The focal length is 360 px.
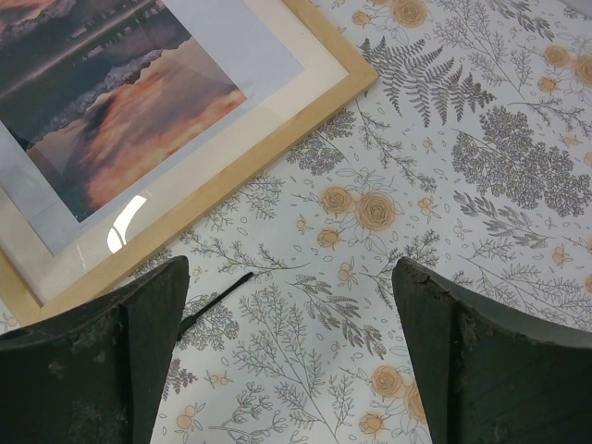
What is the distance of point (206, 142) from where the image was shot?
0.363 m

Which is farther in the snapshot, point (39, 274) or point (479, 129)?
point (479, 129)

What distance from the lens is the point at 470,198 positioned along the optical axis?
0.370 m

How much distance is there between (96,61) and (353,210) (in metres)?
0.302

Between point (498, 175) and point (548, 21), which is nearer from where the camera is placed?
point (498, 175)

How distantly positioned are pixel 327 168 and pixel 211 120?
128 mm

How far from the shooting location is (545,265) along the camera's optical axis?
14.20 inches

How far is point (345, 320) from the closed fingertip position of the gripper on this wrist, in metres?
0.210

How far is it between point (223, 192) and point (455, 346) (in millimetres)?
285

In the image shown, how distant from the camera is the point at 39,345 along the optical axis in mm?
66

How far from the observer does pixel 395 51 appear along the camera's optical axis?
397 millimetres

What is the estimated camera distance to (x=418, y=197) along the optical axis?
1.203 feet

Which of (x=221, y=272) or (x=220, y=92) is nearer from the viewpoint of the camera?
(x=221, y=272)

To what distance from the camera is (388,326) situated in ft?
1.119

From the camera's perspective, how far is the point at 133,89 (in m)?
0.367

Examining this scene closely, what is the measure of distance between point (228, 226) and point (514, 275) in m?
0.287

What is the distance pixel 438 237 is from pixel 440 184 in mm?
55

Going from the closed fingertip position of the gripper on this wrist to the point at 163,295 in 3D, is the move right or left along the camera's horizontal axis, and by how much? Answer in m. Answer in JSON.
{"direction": "left", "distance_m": 0.042}

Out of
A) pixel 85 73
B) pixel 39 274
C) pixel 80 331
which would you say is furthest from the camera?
pixel 85 73

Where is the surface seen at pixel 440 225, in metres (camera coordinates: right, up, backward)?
(0.147, -0.002, -0.362)

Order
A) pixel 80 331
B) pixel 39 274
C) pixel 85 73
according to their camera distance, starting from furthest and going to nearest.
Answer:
1. pixel 85 73
2. pixel 39 274
3. pixel 80 331

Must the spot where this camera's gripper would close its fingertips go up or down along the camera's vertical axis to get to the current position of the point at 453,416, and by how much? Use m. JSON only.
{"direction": "down", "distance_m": 0.035}

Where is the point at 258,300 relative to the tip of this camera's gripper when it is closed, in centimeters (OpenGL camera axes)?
(-3.1, -5.4, -19.0)

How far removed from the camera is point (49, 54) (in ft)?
1.194

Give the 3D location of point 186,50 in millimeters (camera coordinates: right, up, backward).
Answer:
(-114, 182, -380)

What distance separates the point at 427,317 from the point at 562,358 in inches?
2.26

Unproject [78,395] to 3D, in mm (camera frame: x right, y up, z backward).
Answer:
(-45, -36, -74)
